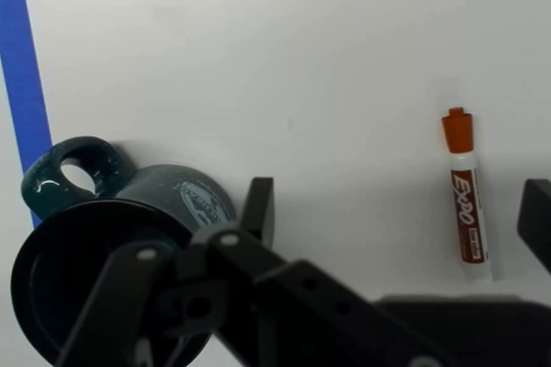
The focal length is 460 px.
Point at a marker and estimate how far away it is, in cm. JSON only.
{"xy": [457, 123], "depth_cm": 30.0}
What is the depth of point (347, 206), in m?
0.320
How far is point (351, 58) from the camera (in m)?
0.300
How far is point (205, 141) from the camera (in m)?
0.312
